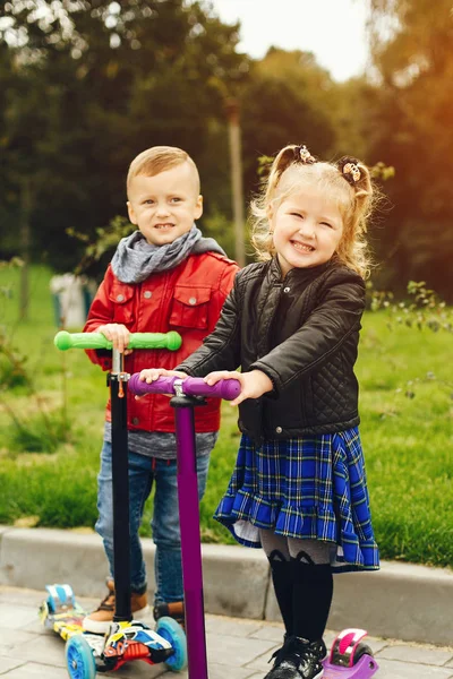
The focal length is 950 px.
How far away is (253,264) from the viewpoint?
3.08 m

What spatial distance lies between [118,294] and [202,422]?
542mm

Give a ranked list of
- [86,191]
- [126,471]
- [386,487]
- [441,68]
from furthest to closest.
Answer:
[86,191]
[441,68]
[386,487]
[126,471]

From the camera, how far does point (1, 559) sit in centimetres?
425

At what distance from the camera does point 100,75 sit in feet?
82.5

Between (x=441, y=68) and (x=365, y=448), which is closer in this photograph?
(x=365, y=448)

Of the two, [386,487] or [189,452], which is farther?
[386,487]

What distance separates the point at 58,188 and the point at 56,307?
834cm

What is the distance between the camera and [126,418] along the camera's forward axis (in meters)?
3.10

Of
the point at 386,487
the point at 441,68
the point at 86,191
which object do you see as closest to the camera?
the point at 386,487

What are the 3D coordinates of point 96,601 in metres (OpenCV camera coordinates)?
(-0.55, 1.11, 4.00)

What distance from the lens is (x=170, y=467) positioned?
3.33 m

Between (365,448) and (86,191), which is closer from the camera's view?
(365,448)

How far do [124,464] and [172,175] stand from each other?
1.00m

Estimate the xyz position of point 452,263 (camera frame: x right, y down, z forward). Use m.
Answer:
(4.81, -1.63, 20.14)

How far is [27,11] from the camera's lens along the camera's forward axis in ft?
75.5

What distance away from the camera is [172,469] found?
3328mm

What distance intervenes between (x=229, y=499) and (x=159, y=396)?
47 centimetres

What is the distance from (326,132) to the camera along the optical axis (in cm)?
3291

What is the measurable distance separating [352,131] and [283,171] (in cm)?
2553

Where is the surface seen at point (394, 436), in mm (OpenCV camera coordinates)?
(915, 527, 5145)

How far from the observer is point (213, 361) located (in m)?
2.91

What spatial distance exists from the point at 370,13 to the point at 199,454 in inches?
232
